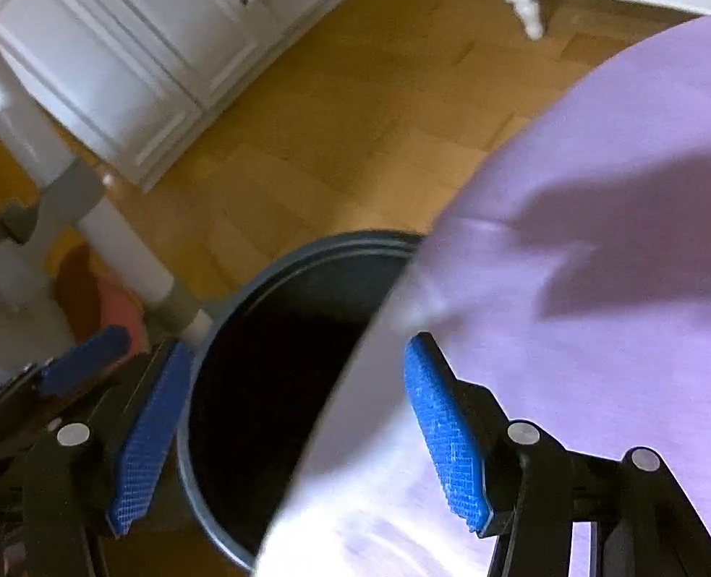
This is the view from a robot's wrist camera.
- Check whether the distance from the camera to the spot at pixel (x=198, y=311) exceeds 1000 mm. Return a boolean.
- False
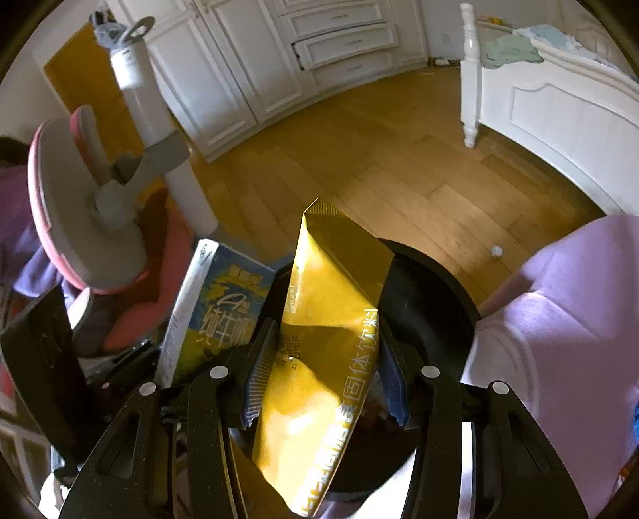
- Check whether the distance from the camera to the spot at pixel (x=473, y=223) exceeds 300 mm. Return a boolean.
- True
